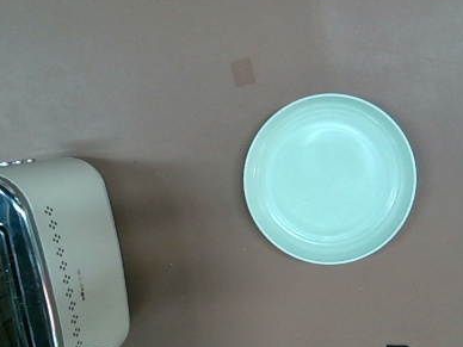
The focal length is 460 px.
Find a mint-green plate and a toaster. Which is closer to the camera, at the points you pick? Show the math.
Mint-green plate: pixel (331, 174), depth ≈ 55.0 cm
Toaster: pixel (20, 236), depth ≈ 38.7 cm
Comparison: 38.7 < 55.0
Closer: toaster
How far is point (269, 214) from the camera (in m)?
0.55
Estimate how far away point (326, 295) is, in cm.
57.7
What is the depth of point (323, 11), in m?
0.53
